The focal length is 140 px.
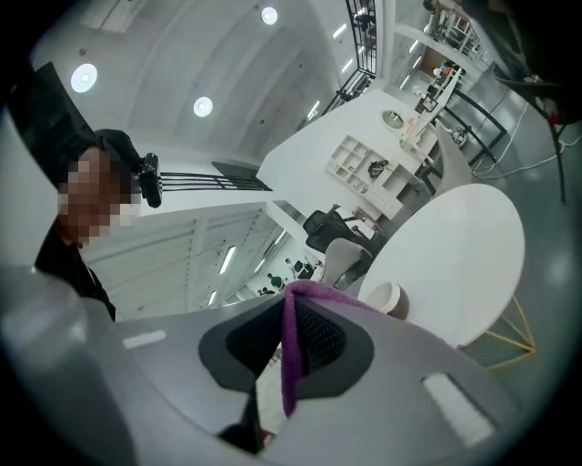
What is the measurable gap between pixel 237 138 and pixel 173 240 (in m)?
4.82

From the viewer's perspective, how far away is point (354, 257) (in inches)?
39.97

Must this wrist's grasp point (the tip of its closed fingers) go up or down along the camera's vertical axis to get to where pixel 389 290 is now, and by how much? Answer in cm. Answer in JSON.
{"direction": "down", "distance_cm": 6.8}

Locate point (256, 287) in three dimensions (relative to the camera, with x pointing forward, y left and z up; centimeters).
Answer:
(569.6, 155.4, -257.1)

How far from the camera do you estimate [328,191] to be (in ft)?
10.28

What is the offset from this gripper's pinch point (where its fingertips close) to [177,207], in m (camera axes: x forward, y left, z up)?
(1.263, 1.363, 0.309)

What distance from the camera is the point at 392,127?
2.25m

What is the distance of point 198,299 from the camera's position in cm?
381.9

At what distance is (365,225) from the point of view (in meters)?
2.01

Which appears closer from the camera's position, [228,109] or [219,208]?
[219,208]

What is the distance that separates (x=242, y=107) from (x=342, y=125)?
3746mm

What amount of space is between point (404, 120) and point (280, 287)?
250.73 inches

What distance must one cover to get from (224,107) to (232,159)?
1.85 metres

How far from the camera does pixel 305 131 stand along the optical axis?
303.6 centimetres

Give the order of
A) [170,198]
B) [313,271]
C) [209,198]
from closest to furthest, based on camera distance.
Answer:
[170,198], [209,198], [313,271]

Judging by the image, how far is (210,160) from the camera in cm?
347.3

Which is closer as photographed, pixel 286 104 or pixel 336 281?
pixel 336 281

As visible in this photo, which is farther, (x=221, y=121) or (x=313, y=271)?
(x=221, y=121)

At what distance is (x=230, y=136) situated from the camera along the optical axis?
14.648 ft

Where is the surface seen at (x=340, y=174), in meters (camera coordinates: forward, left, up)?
(2.880, -1.073, 1.209)

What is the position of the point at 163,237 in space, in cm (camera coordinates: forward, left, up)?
(159.6, 189.7, -12.7)

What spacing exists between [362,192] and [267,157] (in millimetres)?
2697

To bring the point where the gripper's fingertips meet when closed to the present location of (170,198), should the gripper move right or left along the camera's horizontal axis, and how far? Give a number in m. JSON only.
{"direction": "left", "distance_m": 1.508}

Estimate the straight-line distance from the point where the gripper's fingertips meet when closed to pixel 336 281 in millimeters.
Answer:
1149

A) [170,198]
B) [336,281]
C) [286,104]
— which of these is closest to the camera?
[336,281]

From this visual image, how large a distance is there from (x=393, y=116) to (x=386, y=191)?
74.87 inches

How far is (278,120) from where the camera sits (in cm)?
543.8
